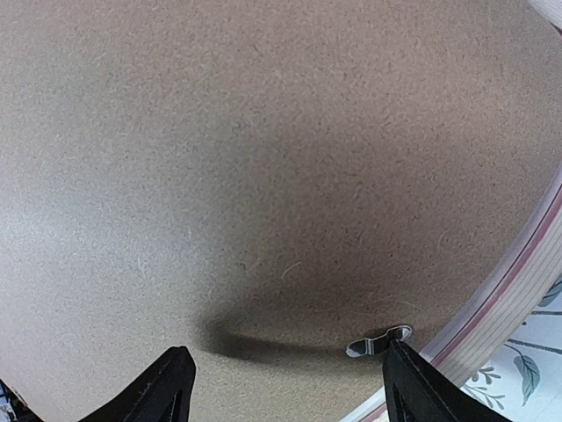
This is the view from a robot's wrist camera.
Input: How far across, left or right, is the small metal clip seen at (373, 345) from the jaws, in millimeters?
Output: right by 31 mm
